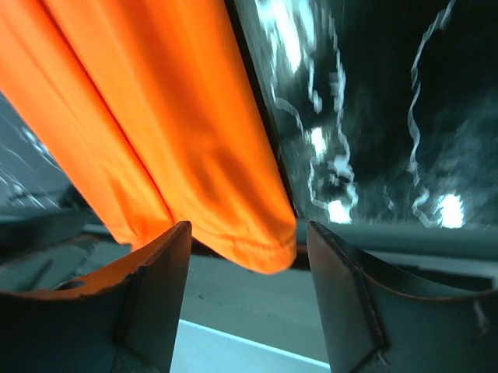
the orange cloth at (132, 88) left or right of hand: left
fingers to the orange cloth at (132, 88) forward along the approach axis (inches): 2.4
